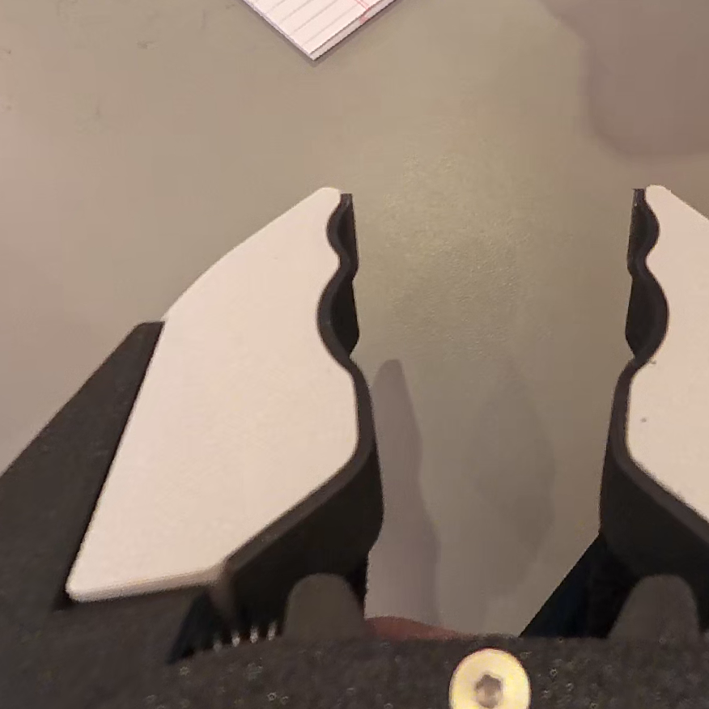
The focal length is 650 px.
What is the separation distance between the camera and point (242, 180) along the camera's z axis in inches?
8.16

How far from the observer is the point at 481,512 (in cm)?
17.1

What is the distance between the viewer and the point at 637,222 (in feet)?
0.356

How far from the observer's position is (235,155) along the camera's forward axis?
209mm

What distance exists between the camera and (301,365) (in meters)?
0.088

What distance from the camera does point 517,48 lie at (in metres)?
0.199

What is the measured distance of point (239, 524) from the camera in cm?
7.3

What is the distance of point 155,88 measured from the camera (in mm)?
221

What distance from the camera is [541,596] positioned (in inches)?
6.45
